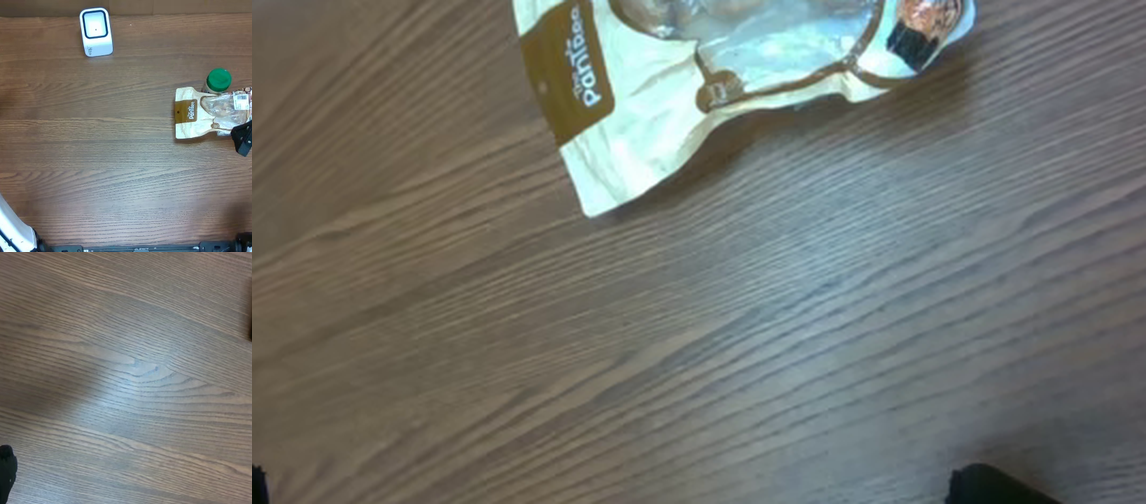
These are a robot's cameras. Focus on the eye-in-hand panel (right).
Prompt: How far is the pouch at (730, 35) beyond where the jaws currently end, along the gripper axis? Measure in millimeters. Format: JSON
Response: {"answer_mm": 261}

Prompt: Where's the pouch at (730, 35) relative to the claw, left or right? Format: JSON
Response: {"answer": "right"}

